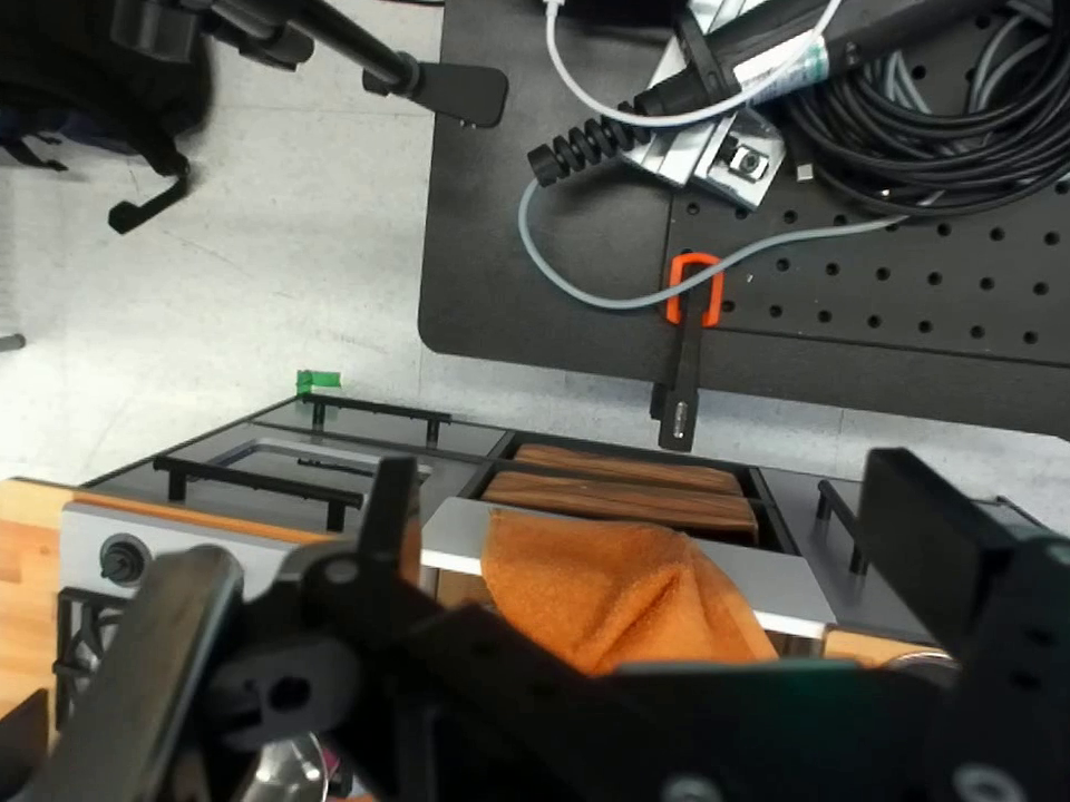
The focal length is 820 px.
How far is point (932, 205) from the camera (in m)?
0.43
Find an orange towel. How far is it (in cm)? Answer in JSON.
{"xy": [611, 579], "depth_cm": 69.3}
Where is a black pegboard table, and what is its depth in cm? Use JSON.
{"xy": [960, 301], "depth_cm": 44.6}
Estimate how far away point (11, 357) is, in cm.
135.5
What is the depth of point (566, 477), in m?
1.03
